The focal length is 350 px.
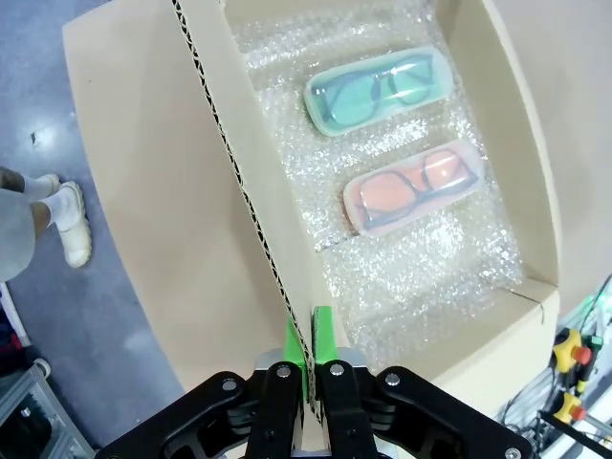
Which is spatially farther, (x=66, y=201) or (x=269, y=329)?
(x=66, y=201)

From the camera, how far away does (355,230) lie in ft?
1.145

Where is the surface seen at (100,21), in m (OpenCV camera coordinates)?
(-0.213, -0.222, 0.267)

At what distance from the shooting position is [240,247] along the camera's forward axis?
1.080 ft

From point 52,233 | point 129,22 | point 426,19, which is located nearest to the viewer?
point 129,22

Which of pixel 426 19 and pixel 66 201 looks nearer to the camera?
pixel 426 19

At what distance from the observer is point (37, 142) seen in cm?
97.5

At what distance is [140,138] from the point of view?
295 mm

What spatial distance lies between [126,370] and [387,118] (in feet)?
4.221

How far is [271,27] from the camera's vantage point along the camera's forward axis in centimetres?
30.6

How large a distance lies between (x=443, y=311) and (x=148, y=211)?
1.072 feet

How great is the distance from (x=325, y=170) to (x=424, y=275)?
0.159m

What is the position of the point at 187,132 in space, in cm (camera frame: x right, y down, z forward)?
(-11.1, -9.7, 30.6)

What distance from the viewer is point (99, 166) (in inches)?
11.36

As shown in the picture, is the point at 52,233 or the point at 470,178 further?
the point at 52,233

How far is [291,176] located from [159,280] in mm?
164

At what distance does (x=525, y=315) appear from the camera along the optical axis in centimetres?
30.9

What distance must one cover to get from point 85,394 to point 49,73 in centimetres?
127.2

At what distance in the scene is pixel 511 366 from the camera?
315 mm

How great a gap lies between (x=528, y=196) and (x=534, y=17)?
0.305 meters

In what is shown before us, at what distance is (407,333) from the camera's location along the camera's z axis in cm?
35.4

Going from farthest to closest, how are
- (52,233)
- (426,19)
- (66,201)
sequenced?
1. (52,233)
2. (66,201)
3. (426,19)

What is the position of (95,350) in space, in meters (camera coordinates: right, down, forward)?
(-0.805, 0.442, 1.106)
